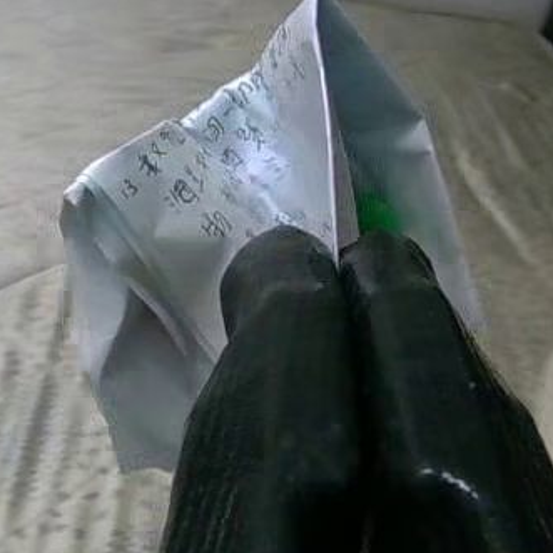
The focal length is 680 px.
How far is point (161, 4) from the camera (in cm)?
107.9
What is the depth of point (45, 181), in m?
0.68
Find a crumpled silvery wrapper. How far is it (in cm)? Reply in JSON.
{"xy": [228, 196], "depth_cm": 13.1}
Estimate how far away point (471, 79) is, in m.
1.07
